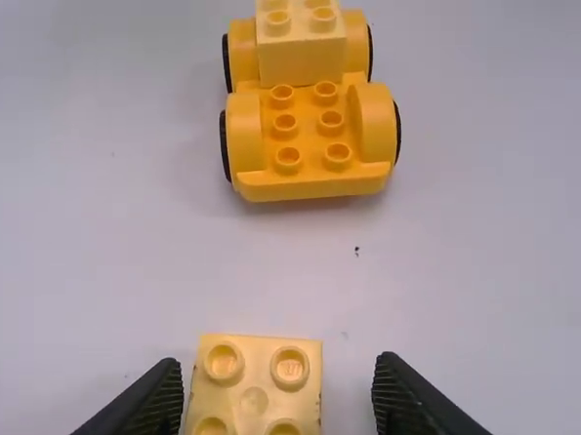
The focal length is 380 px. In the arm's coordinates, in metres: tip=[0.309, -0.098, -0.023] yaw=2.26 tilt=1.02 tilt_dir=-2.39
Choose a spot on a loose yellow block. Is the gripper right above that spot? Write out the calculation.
Loose yellow block: at (254, 400)
Where the gripper would land: (278, 375)
Error right in the image ≈ -0.006 m
Error up in the image ≈ -0.007 m
Image right, in the arm's axes = (cos(yaw), sin(yaw)) = (cos(2.26), sin(2.26)) = (-0.636, 0.772)
Image up, in the arm's axes = (-sin(yaw), cos(yaw)) = (-0.772, -0.636)
Move = error right · image right + error up · image up = -0.006 · (-0.636, 0.772) + (-0.007) · (-0.772, -0.636) = (0.009, 0.000) m
Target = tip + move = (0.309, -0.098) + (0.009, 0.000) = (0.318, -0.098) m
Distance to move = √(0.009² + 0.000²) = 0.009 m
Lined up (within 0.02 m)? 0.009 < 0.02, so yes
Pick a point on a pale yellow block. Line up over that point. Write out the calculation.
Pale yellow block: at (300, 50)
Where the gripper would land: (278, 375)
Error right in the image ≈ 0.010 m
Error up in the image ≈ 0.105 m
Image right, in the arm's axes = (cos(yaw), sin(yaw)) = (cos(2.26), sin(2.26)) = (-0.636, 0.772)
Image up, in the arm's axes = (-sin(yaw), cos(yaw)) = (-0.772, -0.636)
Move = error right · image right + error up · image up = 0.010 · (-0.636, 0.772) + 0.105 · (-0.772, -0.636) = (-0.087, -0.059) m
Target = tip + move = (0.309, -0.098) + (-0.087, -0.059) = (0.222, -0.157) m
Distance to move = √((-0.087)² + (-0.059)²) = 0.105 m
Lined up before the move (within 0.02 m)? 0.105 ≥ 0.02, so no
